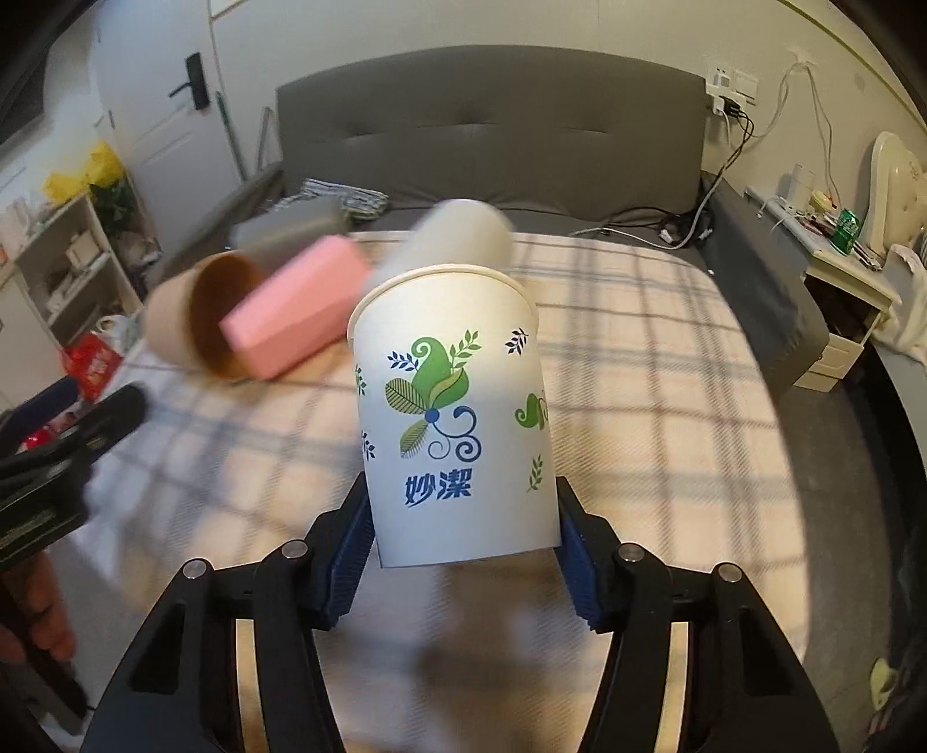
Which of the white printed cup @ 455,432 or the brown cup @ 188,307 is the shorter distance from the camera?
the white printed cup
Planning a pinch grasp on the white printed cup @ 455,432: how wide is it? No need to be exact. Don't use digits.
two inches
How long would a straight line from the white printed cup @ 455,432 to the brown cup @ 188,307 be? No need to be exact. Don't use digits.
eight inches
